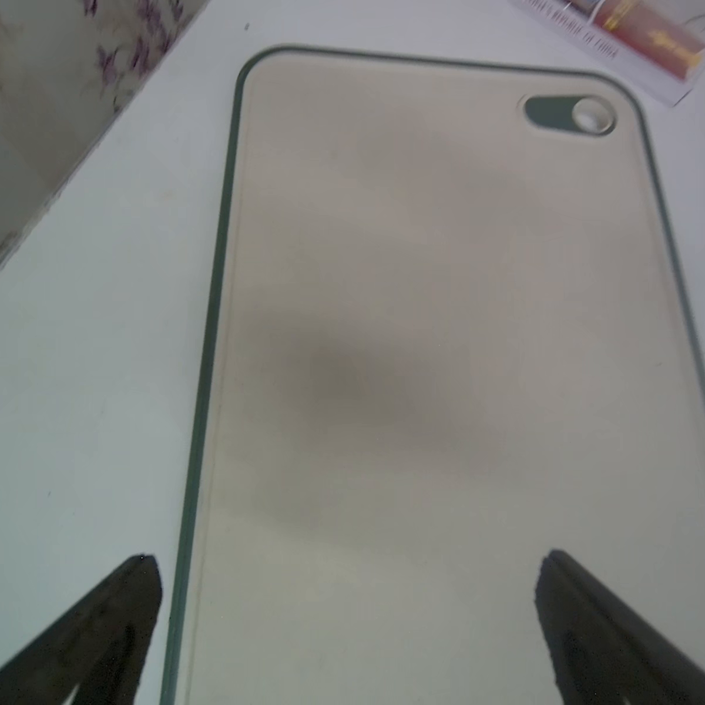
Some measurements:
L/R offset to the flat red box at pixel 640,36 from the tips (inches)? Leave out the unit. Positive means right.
9.4
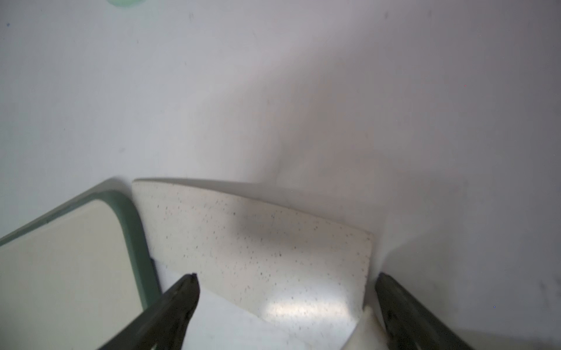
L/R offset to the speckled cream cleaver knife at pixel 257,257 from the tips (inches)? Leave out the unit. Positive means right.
-0.6
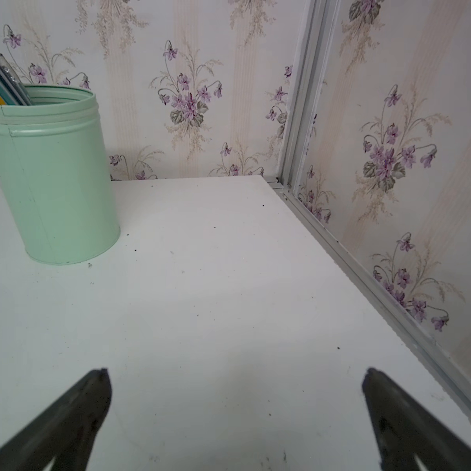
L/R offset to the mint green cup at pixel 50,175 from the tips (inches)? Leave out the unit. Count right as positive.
-6.6
